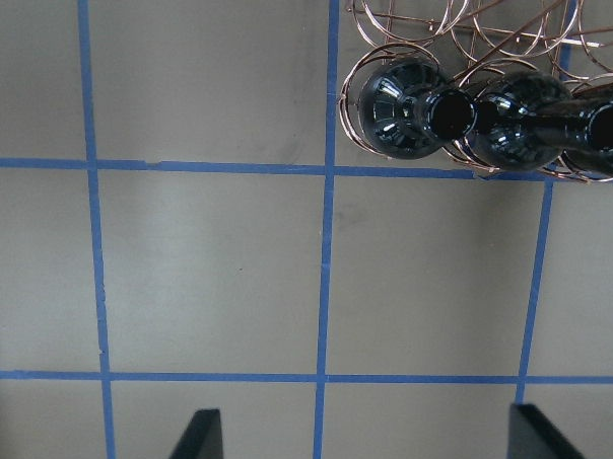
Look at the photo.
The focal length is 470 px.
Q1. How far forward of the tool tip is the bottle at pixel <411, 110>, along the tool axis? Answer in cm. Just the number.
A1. 15.3

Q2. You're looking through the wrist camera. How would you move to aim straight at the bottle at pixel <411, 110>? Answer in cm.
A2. 4.0 to the right, 12.8 up

